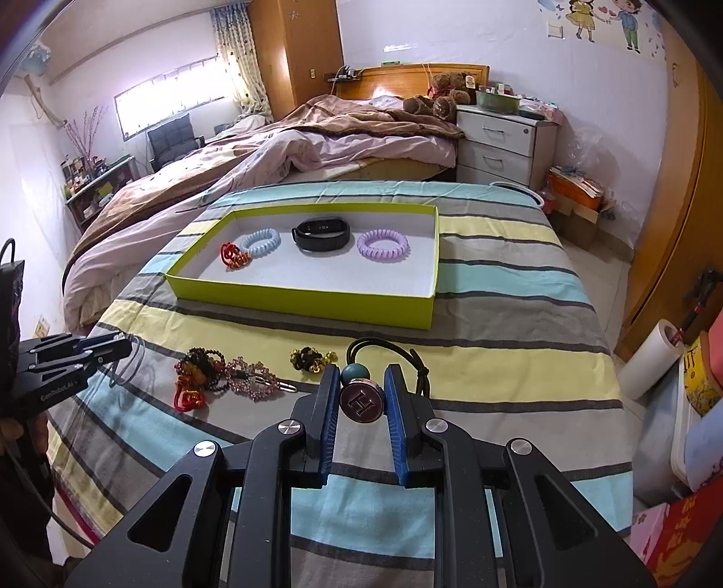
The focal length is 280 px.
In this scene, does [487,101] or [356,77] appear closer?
[487,101]

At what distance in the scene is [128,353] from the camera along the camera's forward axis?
191mm

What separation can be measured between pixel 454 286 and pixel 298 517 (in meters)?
0.22

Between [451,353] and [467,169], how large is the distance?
1.28m

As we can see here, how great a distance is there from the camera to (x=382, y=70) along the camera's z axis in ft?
5.11

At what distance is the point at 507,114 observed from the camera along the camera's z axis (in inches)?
34.17

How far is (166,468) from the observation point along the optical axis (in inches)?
5.43

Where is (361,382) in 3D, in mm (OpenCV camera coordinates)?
(1, 32, 108)

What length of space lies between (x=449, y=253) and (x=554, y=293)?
0.12 m

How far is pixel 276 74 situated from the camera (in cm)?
184.4

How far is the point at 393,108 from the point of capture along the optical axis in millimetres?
1254

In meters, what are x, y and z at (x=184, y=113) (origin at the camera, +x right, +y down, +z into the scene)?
(-1.751, -1.902, 1.883)

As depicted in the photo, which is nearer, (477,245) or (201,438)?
(201,438)

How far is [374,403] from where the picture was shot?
10.8 centimetres

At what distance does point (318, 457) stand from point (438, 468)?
0.110ft

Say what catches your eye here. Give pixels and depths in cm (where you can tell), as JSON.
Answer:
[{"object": "striped-cloth worktop", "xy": [497, 326], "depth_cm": 20.3}, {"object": "black wristband", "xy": [322, 233]}, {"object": "shallow lime-green cardboard tray", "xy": [312, 301], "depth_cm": 21.6}, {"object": "button hair tie", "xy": [361, 402]}]

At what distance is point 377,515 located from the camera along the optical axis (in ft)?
0.39

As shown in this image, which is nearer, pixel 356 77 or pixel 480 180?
pixel 480 180
